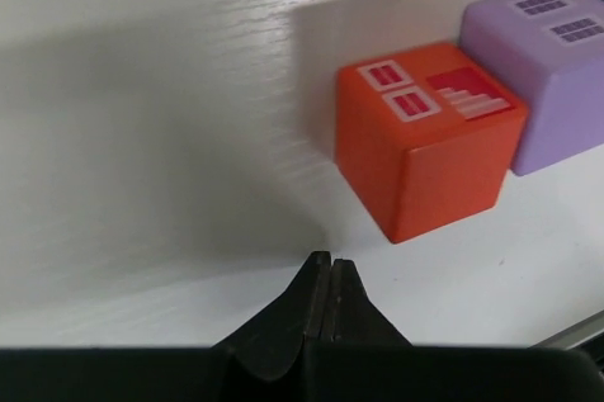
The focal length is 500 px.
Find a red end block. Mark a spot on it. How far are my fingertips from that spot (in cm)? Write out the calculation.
Where the fingertips would meet: at (331, 265), depth ≈ 14.9 cm
Red end block: at (421, 143), depth ≈ 9.0 cm
Ahead = object depth − fingertip depth = 9.0 − 14.9 = -5.9 cm
Right of the fingertips ≈ 1.9 cm
Down from the fingertips ≈ -2.9 cm
Distance = √(ahead² + right² + down²) = √((-5.9)² + 1.9² + (-2.9)²) = 6.8 cm
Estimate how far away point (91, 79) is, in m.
0.084
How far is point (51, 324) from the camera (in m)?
0.120
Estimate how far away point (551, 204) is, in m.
0.202
